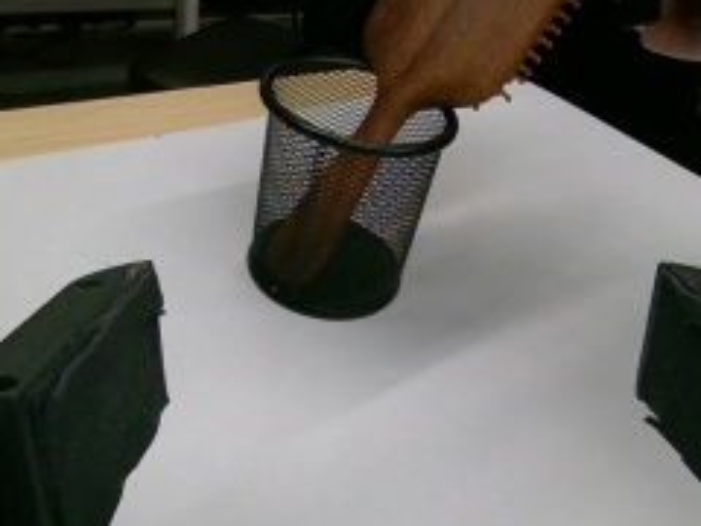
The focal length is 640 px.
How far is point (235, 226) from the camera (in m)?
0.361
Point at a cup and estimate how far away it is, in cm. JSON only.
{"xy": [328, 246], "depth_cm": 29.1}
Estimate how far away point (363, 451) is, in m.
0.262
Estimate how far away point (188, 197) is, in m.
0.373
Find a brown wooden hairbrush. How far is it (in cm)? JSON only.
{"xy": [468, 13], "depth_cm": 28.4}
